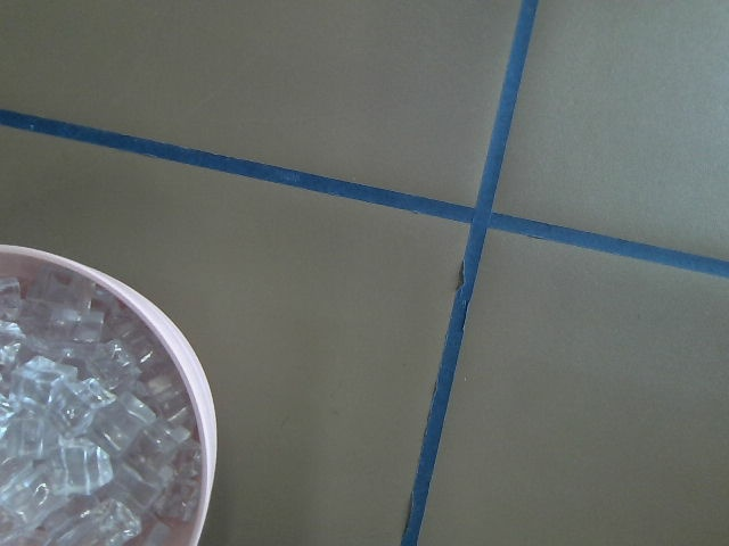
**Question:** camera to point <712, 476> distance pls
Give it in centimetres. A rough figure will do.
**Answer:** Roughly 33 centimetres from the viewpoint.

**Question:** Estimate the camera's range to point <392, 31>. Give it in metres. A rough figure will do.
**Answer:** Approximately 0.33 metres.

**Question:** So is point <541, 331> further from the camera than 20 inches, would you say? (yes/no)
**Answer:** No

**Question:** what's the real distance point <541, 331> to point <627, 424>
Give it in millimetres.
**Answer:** Around 80 millimetres.

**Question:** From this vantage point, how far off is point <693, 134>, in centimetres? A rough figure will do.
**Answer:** Maybe 33 centimetres.

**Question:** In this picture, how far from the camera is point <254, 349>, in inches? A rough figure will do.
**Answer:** The camera is 13 inches from point <254, 349>.

